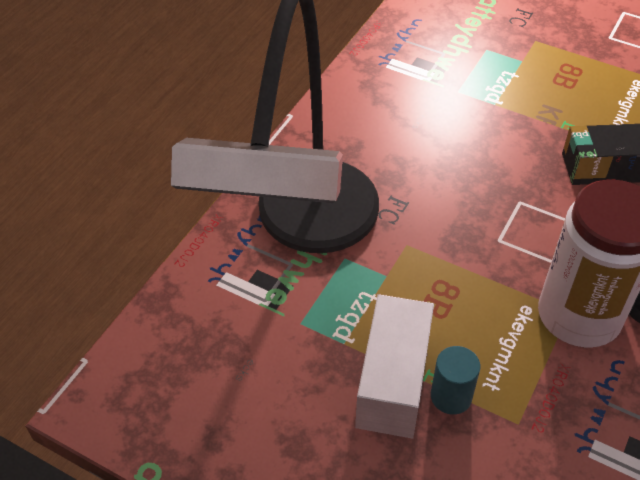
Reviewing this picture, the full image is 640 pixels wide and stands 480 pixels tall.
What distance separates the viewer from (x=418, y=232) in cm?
86.0

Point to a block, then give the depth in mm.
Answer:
[394,366], 702 mm

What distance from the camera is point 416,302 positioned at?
0.74 m

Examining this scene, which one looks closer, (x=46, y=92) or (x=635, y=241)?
(x=635, y=241)

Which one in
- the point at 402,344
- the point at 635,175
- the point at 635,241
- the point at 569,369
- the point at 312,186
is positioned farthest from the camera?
the point at 635,175

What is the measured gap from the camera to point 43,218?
208.7cm

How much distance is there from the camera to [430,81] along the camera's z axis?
1.00m

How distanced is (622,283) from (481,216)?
0.20 meters

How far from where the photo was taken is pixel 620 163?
877 mm

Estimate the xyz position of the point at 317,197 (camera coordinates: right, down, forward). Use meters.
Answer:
(-0.001, -0.023, 0.470)

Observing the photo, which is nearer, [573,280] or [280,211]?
[573,280]

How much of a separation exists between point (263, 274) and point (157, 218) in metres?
1.30

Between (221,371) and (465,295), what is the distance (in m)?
0.23

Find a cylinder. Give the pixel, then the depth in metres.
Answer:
(455, 379), 0.696 metres

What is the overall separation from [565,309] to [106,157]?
1.67 metres

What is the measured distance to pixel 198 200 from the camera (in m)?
2.12

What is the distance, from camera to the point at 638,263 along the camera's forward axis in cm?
67.9

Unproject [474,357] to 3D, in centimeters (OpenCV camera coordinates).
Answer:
(12.4, 9.5, 70.9)

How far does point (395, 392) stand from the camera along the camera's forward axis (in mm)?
687
